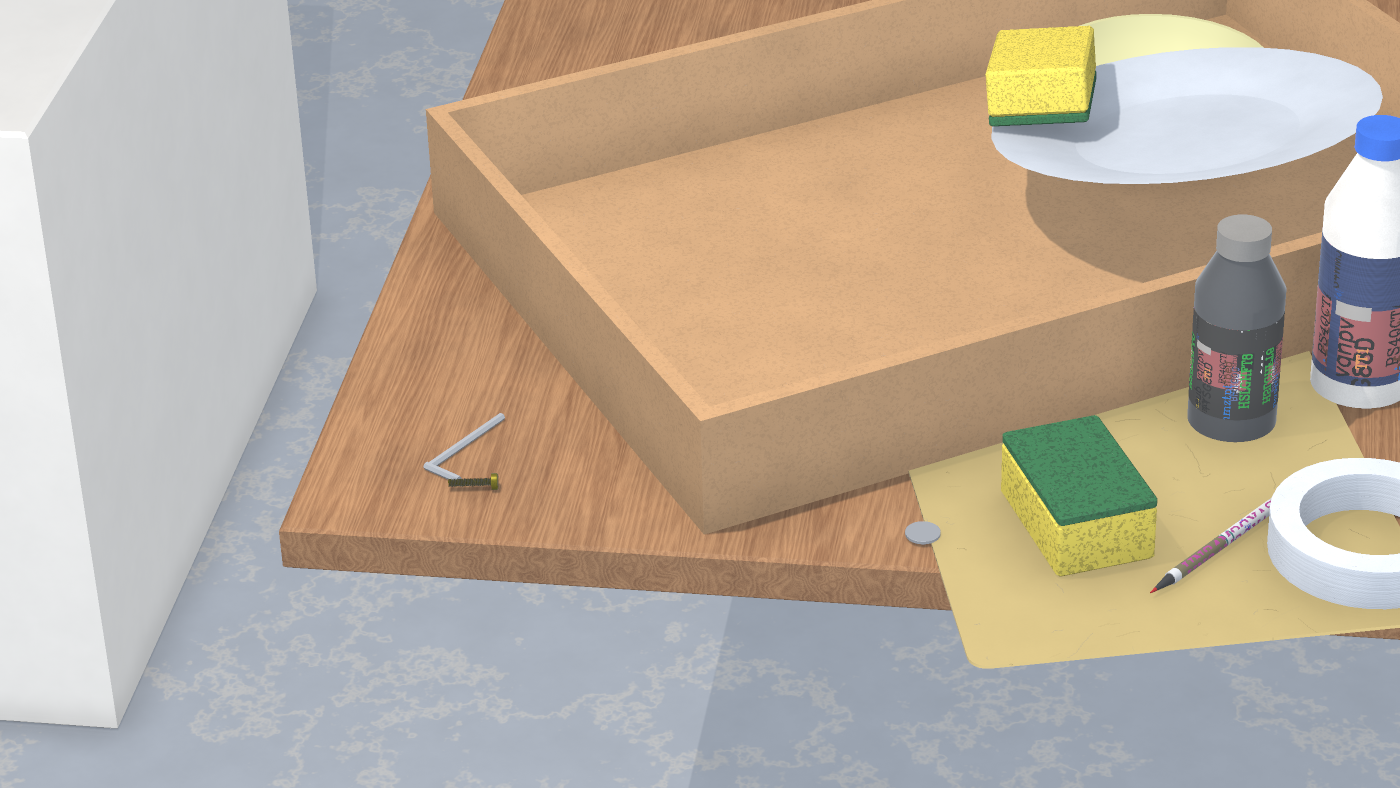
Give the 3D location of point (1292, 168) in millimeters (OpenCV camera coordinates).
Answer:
(381, -145, 2213)

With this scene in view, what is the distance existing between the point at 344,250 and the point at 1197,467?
2.186m

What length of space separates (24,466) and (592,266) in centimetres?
111.9

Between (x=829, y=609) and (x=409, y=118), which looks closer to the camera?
(x=829, y=609)

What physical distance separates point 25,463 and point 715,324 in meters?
1.203

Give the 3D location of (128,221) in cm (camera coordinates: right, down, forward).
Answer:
(-53.1, -16.0, 320.1)

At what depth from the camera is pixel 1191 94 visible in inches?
86.33

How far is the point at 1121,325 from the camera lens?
1.956 meters

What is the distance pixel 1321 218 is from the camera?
2159 millimetres

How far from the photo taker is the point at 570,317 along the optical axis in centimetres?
200.8

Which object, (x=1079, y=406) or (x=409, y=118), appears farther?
(x=409, y=118)

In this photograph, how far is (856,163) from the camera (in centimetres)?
223.3

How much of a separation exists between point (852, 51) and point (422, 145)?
1984 millimetres

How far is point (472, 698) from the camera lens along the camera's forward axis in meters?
3.287

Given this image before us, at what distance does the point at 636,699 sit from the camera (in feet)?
10.757

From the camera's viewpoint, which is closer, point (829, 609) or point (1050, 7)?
point (1050, 7)

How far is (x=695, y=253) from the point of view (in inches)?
84.39
